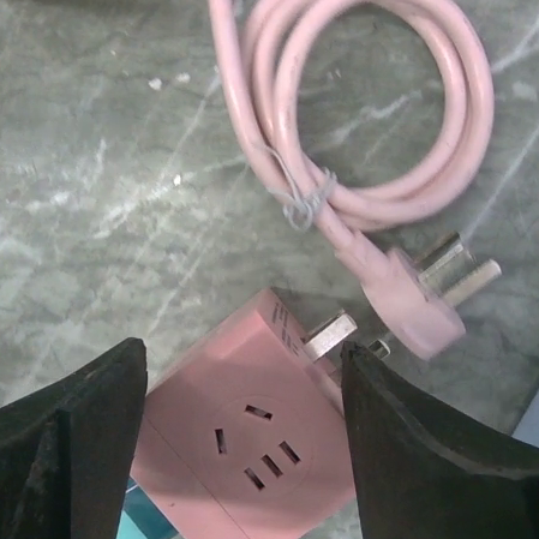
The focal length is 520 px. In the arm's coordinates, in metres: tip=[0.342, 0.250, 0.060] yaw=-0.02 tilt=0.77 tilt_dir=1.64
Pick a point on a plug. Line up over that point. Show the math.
Plug: at (240, 461)
Going straight down, the gripper lands at: (242, 351)
Error right in the image ≈ 0.001 m
Error up in the image ≈ -0.030 m
Image right, in the arm's axes = (cos(yaw), sin(yaw)) = (cos(-0.02), sin(-0.02)) = (1.000, -0.020)
Image up, in the arm's axes = (-sin(yaw), cos(yaw)) = (0.020, 1.000)
Move = error right × image right + error up × image up = 0.001 × (1.000, -0.020) + (-0.030) × (0.020, 1.000) = (0.000, -0.030) m
New position = tip + move = (0.342, 0.250) + (0.000, -0.030) = (0.342, 0.220) m
Length of the move = √(0.000² + (-0.030)²) = 0.030 m
Already lined up (within 0.02 m)? 0.030 ≥ 0.02, so no
